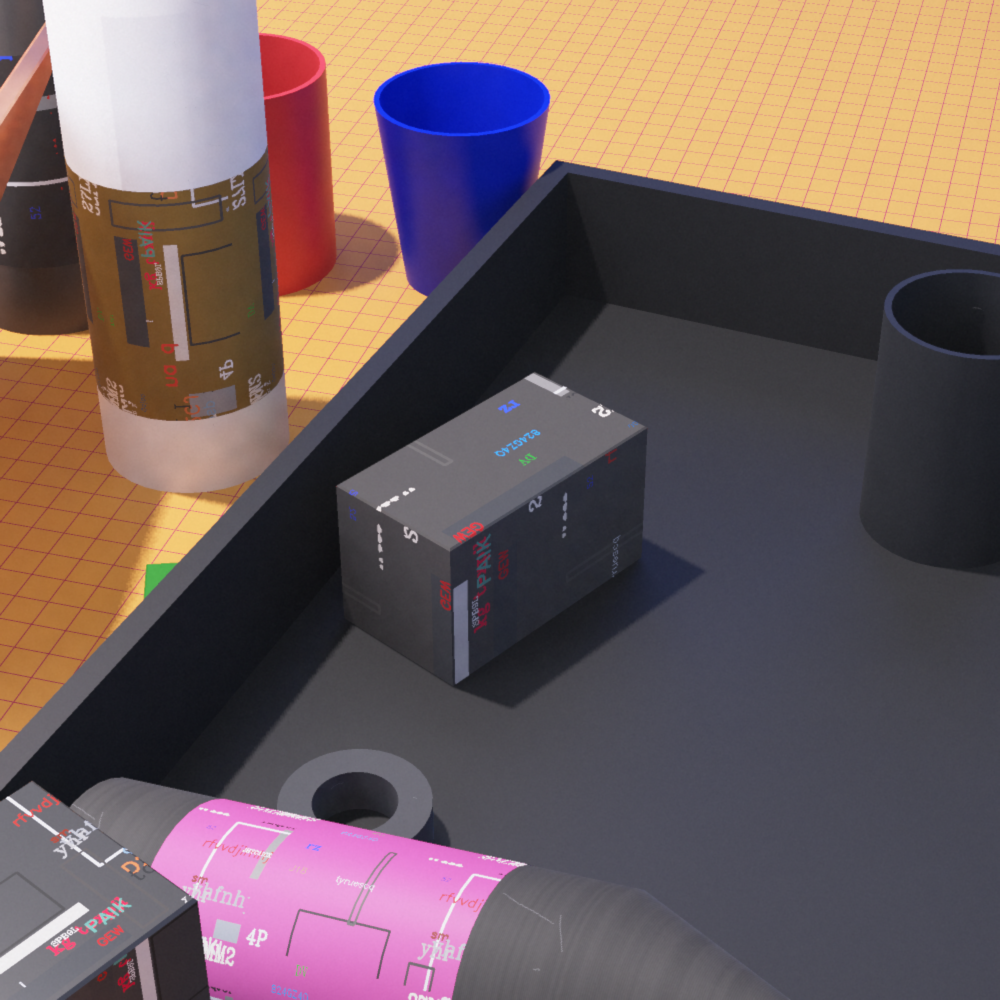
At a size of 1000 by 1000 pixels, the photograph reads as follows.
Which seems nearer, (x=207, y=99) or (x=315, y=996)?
(x=315, y=996)

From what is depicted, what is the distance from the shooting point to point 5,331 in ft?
3.496

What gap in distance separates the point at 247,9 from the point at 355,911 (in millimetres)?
409

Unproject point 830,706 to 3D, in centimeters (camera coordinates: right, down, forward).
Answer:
(13.3, 8.3, 81.8)

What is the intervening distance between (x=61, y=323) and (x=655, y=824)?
0.464 m

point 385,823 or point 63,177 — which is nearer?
point 385,823

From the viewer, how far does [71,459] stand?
38.13 inches

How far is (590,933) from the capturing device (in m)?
0.576

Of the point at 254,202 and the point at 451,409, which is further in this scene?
the point at 451,409

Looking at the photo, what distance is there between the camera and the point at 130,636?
2.434 feet

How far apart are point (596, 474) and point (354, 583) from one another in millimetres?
110

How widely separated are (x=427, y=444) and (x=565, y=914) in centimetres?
30.4

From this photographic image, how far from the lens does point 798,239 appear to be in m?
1.014

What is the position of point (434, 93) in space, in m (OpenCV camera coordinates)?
(-0.035, -0.219, 1.093)

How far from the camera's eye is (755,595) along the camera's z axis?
34.51 inches

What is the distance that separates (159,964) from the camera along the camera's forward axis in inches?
18.02

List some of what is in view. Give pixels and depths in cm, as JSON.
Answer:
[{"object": "mug", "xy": [937, 422], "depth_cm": 85.2}, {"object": "box", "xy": [491, 525], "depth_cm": 80.2}]

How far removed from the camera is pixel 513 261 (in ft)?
3.297
